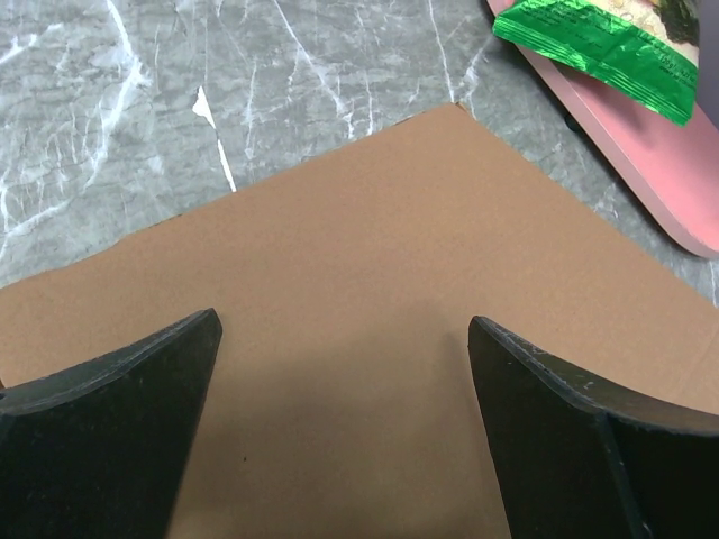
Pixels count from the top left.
1. Along the line the hand is pointing, how far ahead of the fingertips does the cardboard located at (x=345, y=270) lie?
Approximately 1.4 inches
2. How far ahead of your fingertips is the green packet located at (x=637, y=45), counting only the way the gripper faces?
Approximately 10.9 inches
3. How far is the green packet located at (x=637, y=45) laterally from where the fingertips are?
Right by 8.8 inches
4. Determine whether the gripper is lined up with the cardboard located at (x=345, y=270) to a tolerance of 1 inch.
Yes
